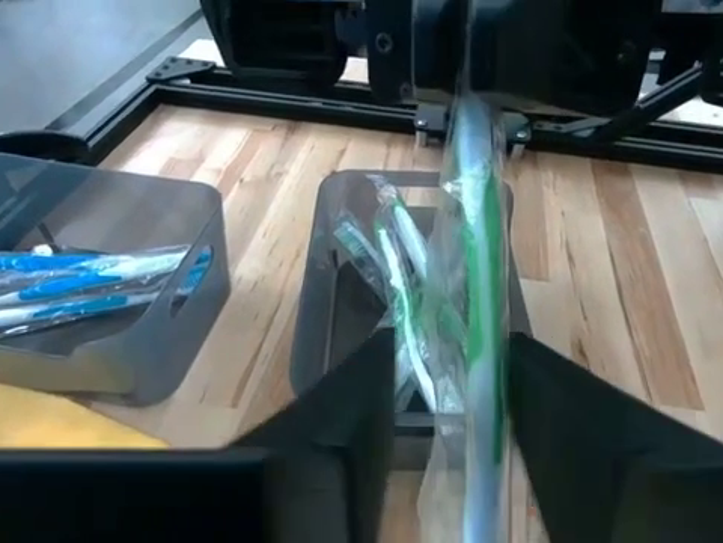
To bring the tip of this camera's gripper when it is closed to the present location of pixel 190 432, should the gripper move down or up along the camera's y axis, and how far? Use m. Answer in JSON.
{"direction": "down", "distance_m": 0.080}

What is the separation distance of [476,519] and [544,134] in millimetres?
501

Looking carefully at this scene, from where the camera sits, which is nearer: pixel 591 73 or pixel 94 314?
pixel 591 73

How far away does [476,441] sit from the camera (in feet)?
0.330

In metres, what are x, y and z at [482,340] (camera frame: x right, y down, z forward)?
(0.026, 0.014, 0.101)

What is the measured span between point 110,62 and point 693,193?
2.944m

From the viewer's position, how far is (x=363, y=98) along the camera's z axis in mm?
593

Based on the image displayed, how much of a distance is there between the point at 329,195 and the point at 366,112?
0.778 feet

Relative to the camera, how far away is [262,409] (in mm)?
322

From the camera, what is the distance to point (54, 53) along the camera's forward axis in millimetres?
2775

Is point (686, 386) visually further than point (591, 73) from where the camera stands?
Yes

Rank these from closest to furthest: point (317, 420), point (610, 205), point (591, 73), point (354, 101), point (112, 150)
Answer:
point (317, 420) → point (591, 73) → point (610, 205) → point (112, 150) → point (354, 101)

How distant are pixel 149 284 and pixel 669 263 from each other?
0.428 meters

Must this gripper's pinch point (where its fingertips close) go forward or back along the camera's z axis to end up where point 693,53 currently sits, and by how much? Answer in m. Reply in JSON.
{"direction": "forward", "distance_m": 0.026}

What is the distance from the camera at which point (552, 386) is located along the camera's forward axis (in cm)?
7.5

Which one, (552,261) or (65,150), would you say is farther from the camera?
(65,150)

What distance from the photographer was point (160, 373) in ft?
1.035

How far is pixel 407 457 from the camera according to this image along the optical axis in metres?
0.273

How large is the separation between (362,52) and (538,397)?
122mm

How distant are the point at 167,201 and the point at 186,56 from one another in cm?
40.1

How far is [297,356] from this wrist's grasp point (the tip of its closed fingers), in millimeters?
153

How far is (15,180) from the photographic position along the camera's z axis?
396 millimetres

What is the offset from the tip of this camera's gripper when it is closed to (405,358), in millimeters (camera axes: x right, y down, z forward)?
(5, 30, 173)

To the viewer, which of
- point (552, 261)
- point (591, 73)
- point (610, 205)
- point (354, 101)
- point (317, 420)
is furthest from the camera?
point (354, 101)

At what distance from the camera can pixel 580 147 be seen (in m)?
0.519

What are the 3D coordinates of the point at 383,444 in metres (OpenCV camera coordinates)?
(0.004, 0.029, 0.081)

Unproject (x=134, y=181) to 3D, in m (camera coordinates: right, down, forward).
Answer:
(-0.162, -0.064, 0.368)
